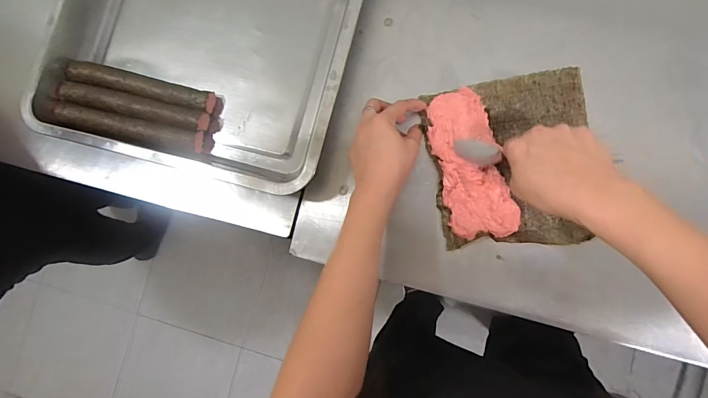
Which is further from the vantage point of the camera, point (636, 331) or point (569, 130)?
point (636, 331)

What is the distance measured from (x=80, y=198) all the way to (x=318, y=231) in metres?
0.93

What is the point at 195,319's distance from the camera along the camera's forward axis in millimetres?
1286

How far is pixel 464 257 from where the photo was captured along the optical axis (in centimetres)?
43.8

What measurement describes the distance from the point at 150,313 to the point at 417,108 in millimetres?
1287

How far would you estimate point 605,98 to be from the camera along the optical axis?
43.5 centimetres

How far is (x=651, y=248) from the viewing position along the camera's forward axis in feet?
0.87

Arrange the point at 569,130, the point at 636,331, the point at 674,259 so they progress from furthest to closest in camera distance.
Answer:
the point at 636,331 > the point at 569,130 > the point at 674,259

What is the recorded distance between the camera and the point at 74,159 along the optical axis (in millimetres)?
504

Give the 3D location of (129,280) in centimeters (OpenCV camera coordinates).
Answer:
(-76.5, 27.9, 127.7)

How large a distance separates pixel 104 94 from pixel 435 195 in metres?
0.44

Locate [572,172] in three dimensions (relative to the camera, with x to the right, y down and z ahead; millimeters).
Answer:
(178, -21, 306)

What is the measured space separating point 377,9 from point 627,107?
323 mm

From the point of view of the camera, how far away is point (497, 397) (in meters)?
1.04

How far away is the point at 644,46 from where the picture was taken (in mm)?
443

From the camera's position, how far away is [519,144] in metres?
0.34

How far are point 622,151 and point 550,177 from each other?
187 mm

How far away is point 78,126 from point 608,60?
25.88 inches

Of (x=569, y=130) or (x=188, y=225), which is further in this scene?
(x=188, y=225)

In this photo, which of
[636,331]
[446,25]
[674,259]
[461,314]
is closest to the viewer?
[674,259]

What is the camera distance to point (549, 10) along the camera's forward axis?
0.47m

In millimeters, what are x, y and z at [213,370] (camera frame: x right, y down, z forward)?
(-475, 578, 1266)
